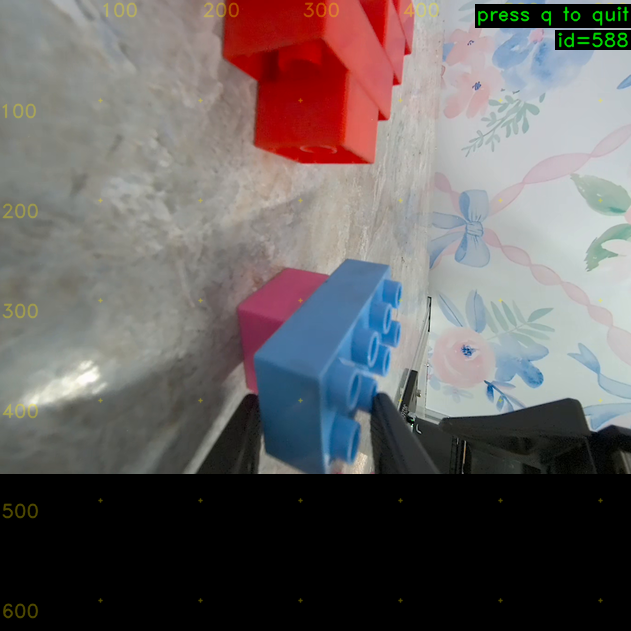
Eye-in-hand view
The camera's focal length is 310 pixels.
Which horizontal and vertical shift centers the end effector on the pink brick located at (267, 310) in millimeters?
I'd say 15 mm to the left and 24 mm up.

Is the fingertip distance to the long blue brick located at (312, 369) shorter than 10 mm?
Nope.

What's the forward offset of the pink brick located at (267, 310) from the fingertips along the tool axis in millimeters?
Close to 12 mm.

